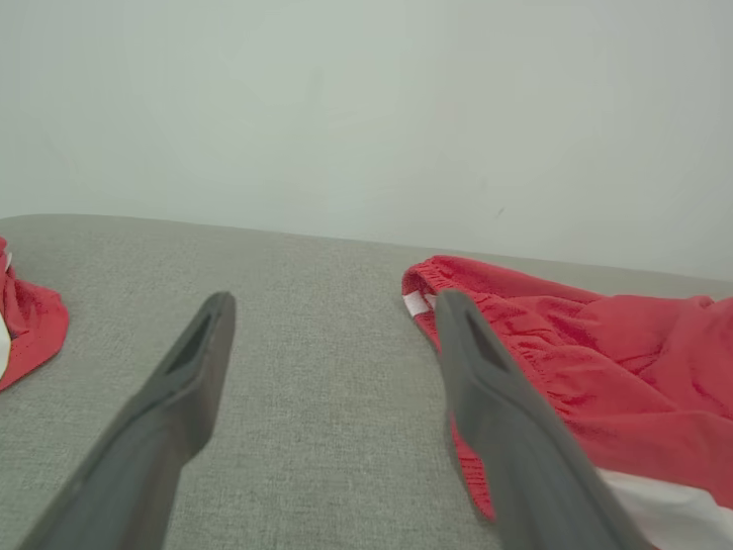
When the surface at x=454, y=545 and the surface at x=673, y=277 are compared by distance to the camera, the closer is the surface at x=454, y=545.
From the viewpoint of this photo, the surface at x=99, y=186 is 623 millimeters away.
Looking through the camera, the surface at x=60, y=35 is about 547 millimeters away.
The z-distance from the camera to the surface at x=502, y=104 is 625 millimeters.
The straight-line distance between the surface at x=502, y=104 and the surface at x=99, y=186 is 528 millimeters.
The surface at x=15, y=344 has a depth from the camera of 262 millimeters.
The actual distance between the surface at x=60, y=35 and the surface at x=673, y=277 is close to 741 millimeters.
